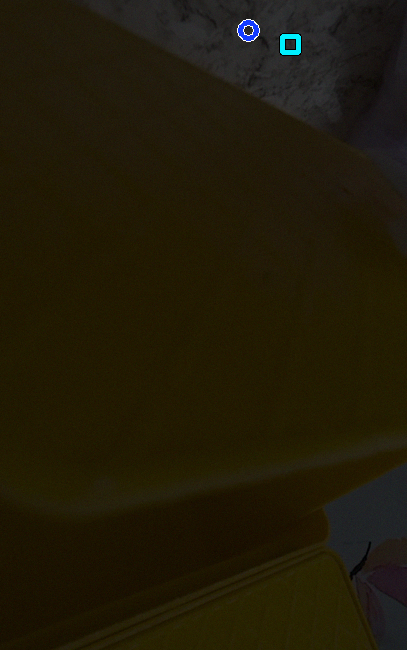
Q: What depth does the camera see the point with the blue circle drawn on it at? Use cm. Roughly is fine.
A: 16 centimetres
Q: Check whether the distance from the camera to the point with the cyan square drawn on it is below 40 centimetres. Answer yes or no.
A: yes
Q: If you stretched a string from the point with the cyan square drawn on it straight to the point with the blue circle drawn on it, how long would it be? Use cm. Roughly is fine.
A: 2 centimetres
